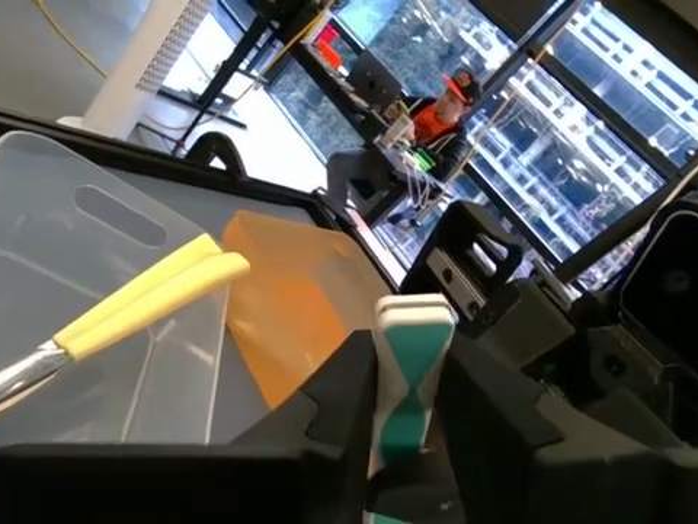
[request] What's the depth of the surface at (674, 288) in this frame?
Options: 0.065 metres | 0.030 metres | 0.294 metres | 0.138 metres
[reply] 0.138 metres
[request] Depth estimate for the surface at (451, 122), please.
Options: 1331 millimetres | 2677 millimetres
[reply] 2677 millimetres
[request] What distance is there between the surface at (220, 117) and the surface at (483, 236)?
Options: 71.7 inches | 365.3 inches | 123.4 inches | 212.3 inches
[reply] 123.4 inches
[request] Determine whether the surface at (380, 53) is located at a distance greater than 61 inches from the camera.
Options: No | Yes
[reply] Yes
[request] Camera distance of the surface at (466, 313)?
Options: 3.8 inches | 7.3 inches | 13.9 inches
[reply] 7.3 inches
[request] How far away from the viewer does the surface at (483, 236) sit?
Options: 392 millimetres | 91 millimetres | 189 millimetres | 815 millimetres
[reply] 189 millimetres
